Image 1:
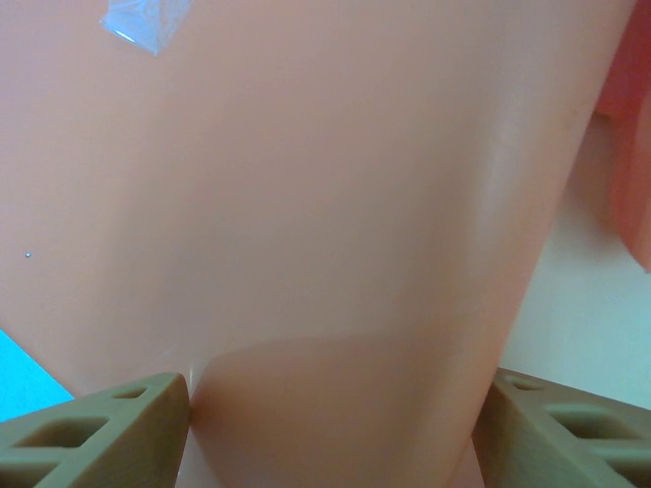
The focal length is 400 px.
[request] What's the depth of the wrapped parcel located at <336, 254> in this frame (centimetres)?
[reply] 9.0
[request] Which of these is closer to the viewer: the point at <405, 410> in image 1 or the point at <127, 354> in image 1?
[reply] point at <405, 410> in image 1
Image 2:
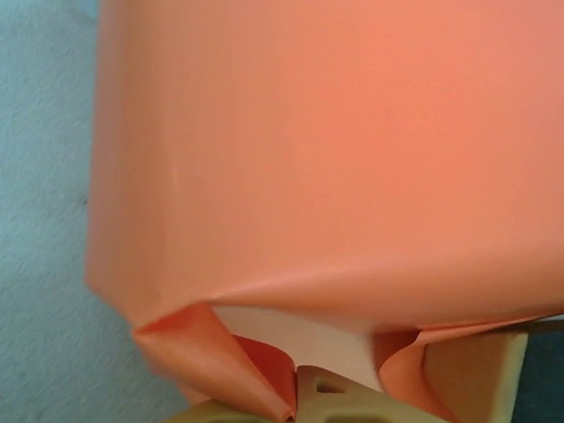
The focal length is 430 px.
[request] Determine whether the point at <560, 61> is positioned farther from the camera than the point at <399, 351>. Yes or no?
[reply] no
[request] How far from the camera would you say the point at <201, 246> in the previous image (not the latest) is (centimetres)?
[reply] 10.5
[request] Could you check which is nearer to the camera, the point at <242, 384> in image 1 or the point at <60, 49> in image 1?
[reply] point at <242, 384> in image 1
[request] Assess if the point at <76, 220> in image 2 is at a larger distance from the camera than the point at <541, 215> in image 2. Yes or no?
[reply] yes
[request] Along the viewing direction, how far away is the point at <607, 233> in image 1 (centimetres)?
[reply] 11.4
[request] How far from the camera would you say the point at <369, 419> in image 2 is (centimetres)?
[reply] 7.0
